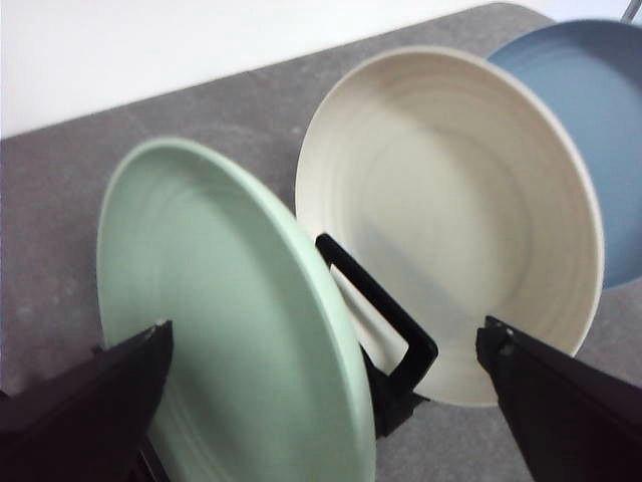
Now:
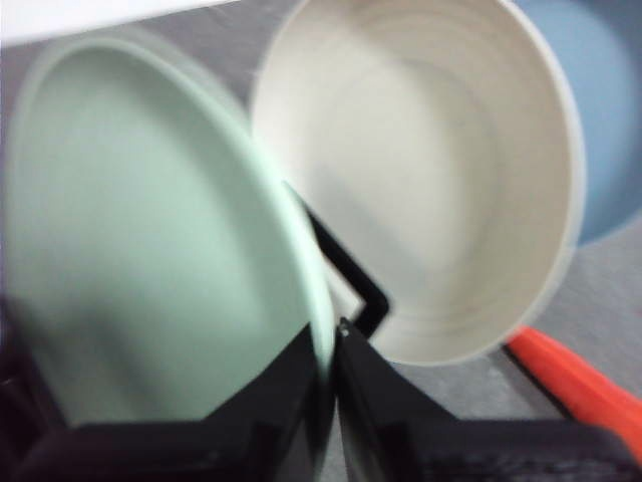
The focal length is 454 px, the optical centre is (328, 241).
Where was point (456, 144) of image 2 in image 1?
[486, 199]
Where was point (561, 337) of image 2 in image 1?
hidden
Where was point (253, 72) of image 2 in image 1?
[295, 130]
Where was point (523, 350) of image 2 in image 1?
hidden
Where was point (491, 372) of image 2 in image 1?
hidden
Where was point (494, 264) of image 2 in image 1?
[530, 310]
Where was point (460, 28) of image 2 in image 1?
[481, 101]
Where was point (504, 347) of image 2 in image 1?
hidden
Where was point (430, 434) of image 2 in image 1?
on the gripper
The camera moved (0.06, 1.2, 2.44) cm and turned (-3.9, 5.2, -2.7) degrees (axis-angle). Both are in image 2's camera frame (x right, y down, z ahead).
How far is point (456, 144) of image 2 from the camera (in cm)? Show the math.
Match in image 1: (486, 199)
Lens distortion: small
With the camera's turn undone = (486, 199) rotated by (3.9, -5.2, 2.7) degrees = (445, 176)
Disparity in y = 176 - 144 = 32 px
Pixels from centre = 176 - 241 = -65 px
Depth = (focal length * move down - pixels from centre * move ahead) / disparity = (454 * 1.2 - (-65) * 2.44) / 32 = (544.8 - (-158.6)) / 32 = 703.4 / 32 = 22.0 cm
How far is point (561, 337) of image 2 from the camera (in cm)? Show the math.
Match in image 1: hidden, so can't triangulate
Depth by eye: about 34.5 cm
